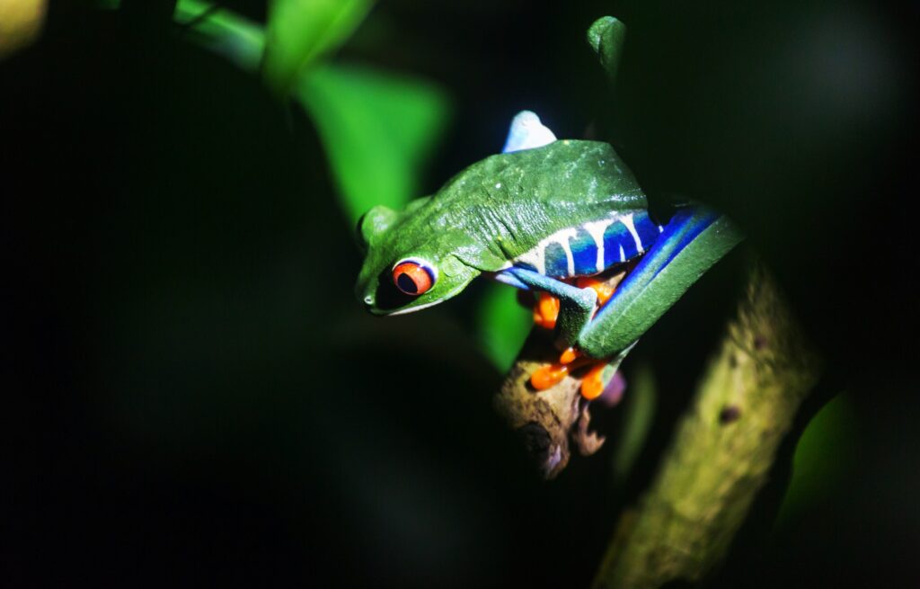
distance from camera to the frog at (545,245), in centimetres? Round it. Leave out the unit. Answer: 12
